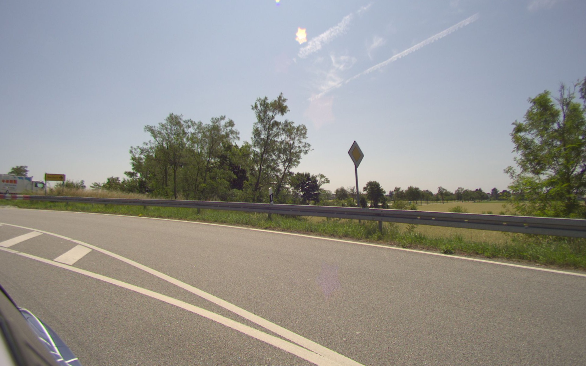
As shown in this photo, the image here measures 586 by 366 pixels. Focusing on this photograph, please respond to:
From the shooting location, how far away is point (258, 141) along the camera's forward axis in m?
18.4

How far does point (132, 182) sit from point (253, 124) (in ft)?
107

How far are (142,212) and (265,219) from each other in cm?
728

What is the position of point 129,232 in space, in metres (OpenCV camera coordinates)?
(-4.99, 1.55, 9.55)

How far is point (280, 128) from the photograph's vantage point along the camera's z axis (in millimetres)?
19616

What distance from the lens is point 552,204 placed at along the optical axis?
11.3 metres

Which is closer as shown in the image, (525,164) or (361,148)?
(361,148)

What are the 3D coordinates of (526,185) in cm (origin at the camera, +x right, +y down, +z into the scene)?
(881, 14, 1127)

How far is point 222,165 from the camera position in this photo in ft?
74.7

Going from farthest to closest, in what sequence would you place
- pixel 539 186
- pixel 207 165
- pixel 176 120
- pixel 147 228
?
1. pixel 176 120
2. pixel 207 165
3. pixel 539 186
4. pixel 147 228

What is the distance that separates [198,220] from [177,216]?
5.32 ft

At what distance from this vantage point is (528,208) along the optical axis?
37.5 ft

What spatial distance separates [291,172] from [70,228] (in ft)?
36.2

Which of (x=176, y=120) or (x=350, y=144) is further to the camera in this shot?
(x=176, y=120)

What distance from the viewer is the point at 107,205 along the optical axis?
17051 mm

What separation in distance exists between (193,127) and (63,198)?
990 cm

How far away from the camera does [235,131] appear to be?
2167 cm

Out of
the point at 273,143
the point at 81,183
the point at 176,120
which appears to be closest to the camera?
the point at 273,143

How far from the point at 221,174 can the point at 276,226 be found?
1149cm

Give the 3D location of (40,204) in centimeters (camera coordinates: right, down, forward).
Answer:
(-1690, 150, 2076)

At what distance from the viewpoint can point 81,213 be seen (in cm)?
1637

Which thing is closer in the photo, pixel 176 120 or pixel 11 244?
pixel 11 244

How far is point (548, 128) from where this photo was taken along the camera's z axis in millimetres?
12141
